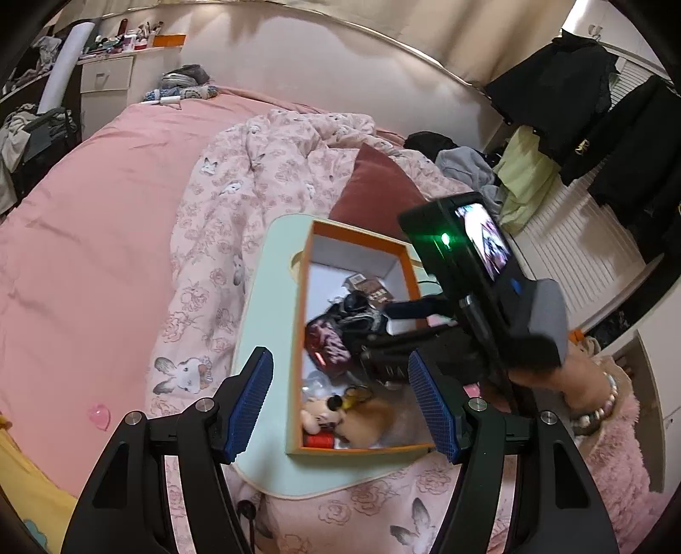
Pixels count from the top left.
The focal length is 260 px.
The camera sees the spot at x=221, y=401 at a depth of 3.0 inches.
The distance between the lens and the spot at x=168, y=366 is 8.8 inches.
The distance between the lens and the spot at x=269, y=502 is 6.3 inches.
The camera sees the spot at x=470, y=162 at a depth of 42.7 inches.
From the camera's viewpoint, the farther of the spot at x=439, y=148 and the spot at x=295, y=194 is the spot at x=439, y=148.
